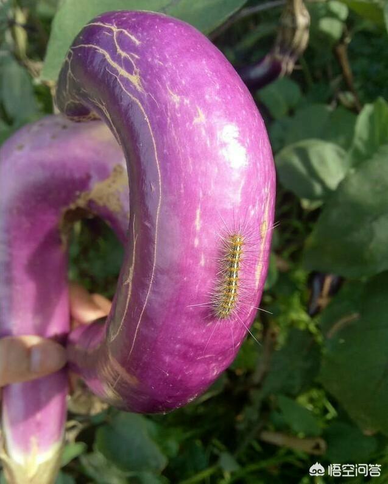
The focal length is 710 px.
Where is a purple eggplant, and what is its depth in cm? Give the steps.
Pixel: (172, 206)
Endpoints: (166, 17), (181, 404)
Size in pixels = √((181 - 166)² + (404 - 17)²) = 387 px
Physical size ≈ 14.5 cm
Depth = focal length · physical size / size in pixels = 710 · 14.5 / 387 = 26.6 cm
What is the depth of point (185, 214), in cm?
25.7
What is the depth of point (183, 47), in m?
0.269
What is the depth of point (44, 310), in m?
0.370
